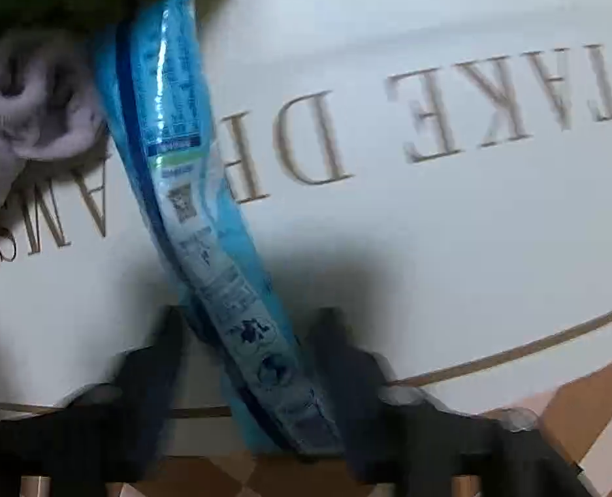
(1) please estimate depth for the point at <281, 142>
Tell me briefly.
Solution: Looks like 10 cm.
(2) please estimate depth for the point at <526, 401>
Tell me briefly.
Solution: Looks like 11 cm.
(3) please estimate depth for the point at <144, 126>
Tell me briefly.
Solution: Looks like 9 cm.
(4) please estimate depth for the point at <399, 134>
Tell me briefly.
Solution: Looks like 10 cm.
